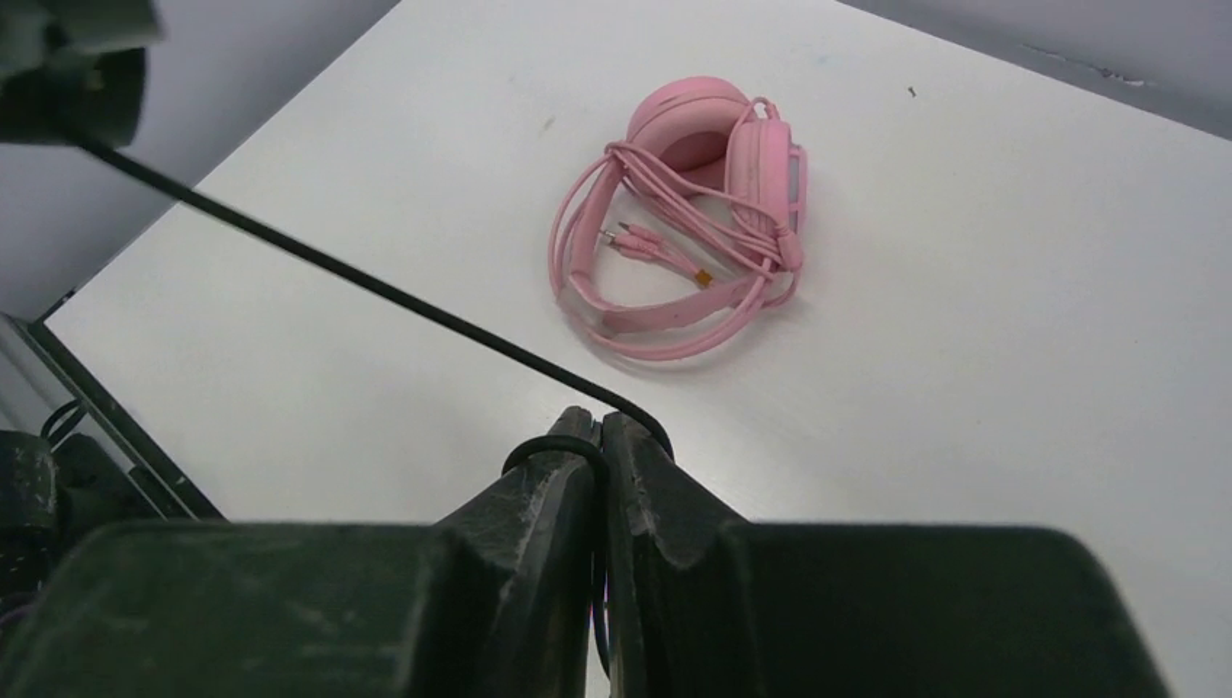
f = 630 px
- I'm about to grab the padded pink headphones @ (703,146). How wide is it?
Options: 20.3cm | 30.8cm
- 20.3cm
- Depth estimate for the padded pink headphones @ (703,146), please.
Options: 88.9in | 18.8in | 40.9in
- 18.8in
